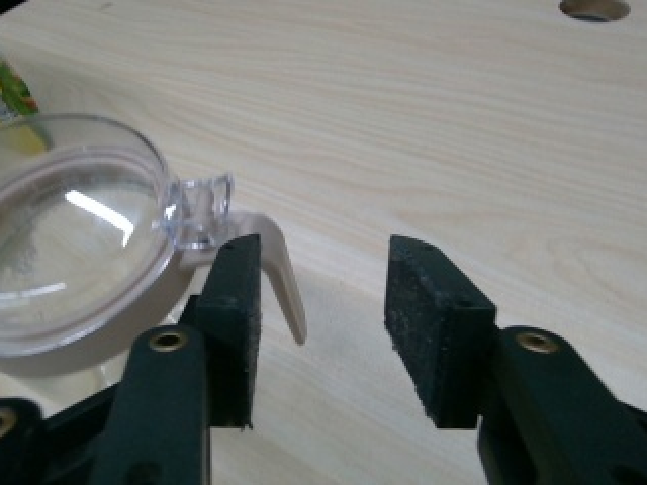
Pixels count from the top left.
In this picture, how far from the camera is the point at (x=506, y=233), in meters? About 0.236 meters
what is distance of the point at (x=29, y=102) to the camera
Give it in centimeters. About 28.6 centimeters
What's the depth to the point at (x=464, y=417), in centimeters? About 8.0 centimeters
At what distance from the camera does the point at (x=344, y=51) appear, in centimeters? About 35.6 centimeters
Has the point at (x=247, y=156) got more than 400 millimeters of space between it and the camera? No
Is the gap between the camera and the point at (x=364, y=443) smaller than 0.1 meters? No
